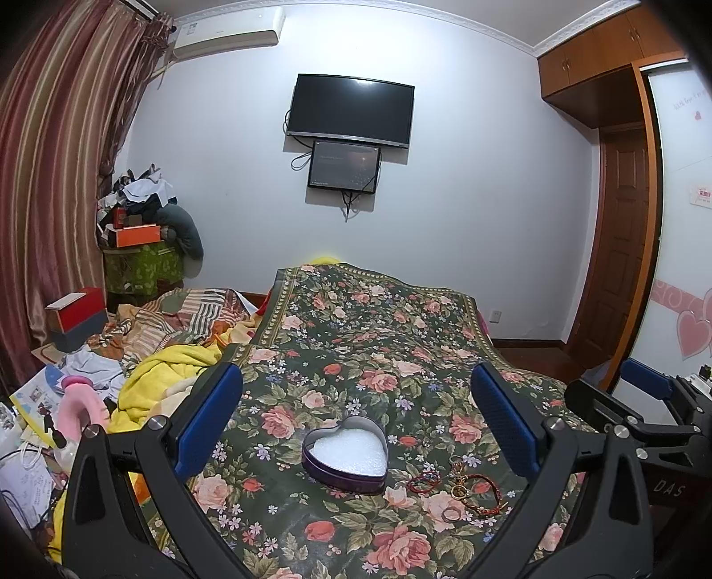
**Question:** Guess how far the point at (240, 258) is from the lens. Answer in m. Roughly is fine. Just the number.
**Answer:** 1.66

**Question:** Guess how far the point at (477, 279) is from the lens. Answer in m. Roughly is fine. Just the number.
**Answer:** 1.76

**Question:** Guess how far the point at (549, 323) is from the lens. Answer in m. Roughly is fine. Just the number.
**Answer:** 1.90

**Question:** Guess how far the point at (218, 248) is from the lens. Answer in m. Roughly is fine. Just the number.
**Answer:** 1.63

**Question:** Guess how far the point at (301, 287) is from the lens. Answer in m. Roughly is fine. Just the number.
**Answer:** 0.83

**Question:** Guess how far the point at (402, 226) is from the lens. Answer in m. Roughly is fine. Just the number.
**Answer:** 1.65

